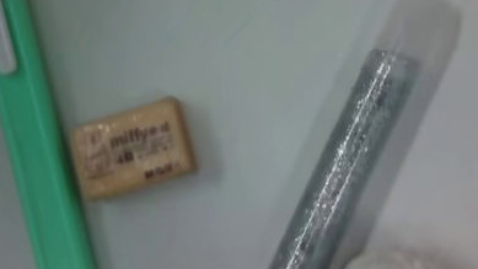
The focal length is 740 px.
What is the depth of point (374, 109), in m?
0.210
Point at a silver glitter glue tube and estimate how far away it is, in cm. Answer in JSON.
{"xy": [344, 197], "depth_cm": 20.6}
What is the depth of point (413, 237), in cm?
20.4
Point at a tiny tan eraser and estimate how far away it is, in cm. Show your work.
Position in the image: (132, 148)
Opposite edges: (74, 168), (187, 133)
Span in pixels = sqrt((187 - 74)**2 + (168 - 133)**2) = 118 px
Physical span ~ 3.3 cm
Depth = focal length * physical span / span in pixels = 740 * 3.3 / 118 = 20.7 cm
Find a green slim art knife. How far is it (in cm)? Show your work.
Position in the image: (44, 160)
Opposite edges: (9, 152), (63, 138)
Span in pixels = sqrt((63 - 9)**2 + (152 - 138)**2) = 56 px
Physical span ~ 1.5 cm
Depth = focal length * physical span / span in pixels = 740 * 1.5 / 56 = 19.8 cm
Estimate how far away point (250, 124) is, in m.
0.216
